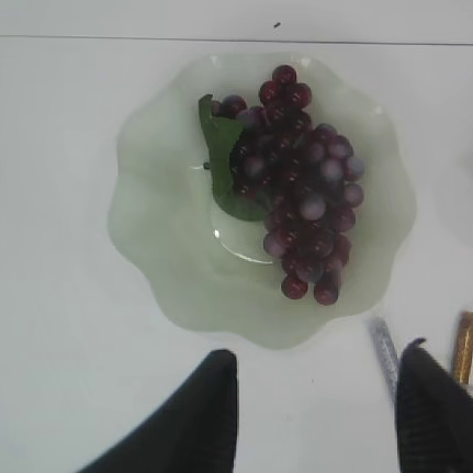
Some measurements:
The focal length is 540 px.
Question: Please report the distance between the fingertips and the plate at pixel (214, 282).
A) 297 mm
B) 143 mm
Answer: A)

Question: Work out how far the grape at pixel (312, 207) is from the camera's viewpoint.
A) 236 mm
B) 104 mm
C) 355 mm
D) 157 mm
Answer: C)

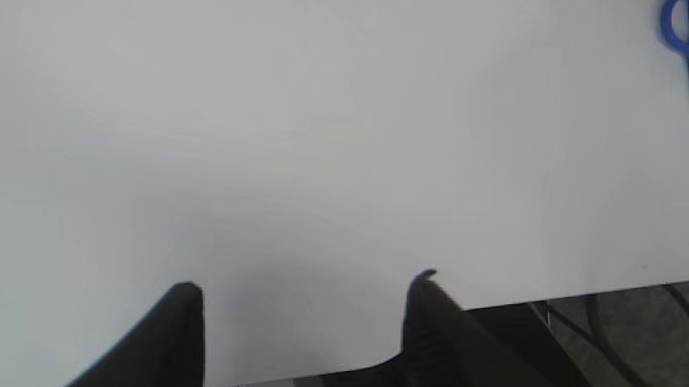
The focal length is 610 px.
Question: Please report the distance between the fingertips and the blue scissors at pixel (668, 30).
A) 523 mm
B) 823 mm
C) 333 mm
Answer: C)

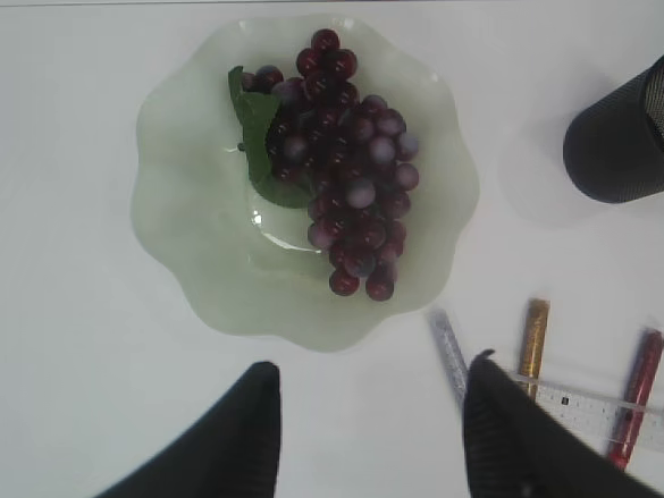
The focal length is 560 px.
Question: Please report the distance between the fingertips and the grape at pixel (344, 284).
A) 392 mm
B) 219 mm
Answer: B)

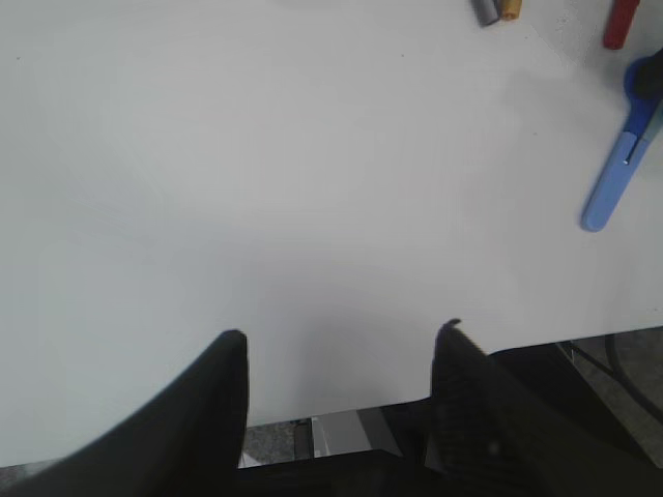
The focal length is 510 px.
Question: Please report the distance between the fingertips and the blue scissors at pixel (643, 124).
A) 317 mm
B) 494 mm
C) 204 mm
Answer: A)

